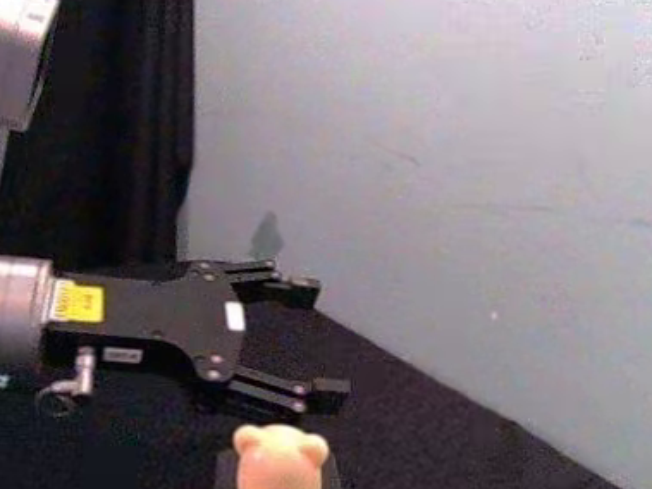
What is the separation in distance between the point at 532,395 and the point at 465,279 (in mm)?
106

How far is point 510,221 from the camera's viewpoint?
1.800 feet

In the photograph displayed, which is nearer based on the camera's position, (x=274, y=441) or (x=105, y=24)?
(x=274, y=441)

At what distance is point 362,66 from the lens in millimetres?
662

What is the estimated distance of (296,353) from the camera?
63.1cm

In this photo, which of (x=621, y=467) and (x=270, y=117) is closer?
(x=621, y=467)

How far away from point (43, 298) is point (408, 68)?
0.415m

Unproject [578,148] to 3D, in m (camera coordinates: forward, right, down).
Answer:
(0.500, 0.176, -0.067)

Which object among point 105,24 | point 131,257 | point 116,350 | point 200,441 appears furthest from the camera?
point 131,257

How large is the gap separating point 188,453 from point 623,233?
32.9 centimetres

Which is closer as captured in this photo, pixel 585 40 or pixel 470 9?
pixel 585 40

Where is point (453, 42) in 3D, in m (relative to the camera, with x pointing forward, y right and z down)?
(0.576, 0.103, -0.167)

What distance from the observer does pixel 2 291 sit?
295 millimetres

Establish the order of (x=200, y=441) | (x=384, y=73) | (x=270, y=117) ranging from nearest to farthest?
(x=200, y=441), (x=384, y=73), (x=270, y=117)

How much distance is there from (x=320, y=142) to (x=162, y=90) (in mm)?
294

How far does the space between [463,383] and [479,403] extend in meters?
0.022

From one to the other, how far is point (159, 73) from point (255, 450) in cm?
82.4

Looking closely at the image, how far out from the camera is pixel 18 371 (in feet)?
0.998

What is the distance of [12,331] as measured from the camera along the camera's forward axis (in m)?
0.295

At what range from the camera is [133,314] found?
32.1 centimetres

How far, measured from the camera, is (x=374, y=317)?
677 mm

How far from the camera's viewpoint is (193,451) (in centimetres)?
45.4

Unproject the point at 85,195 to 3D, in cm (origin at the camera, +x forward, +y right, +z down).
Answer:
(90.3, -33.2, -6.8)
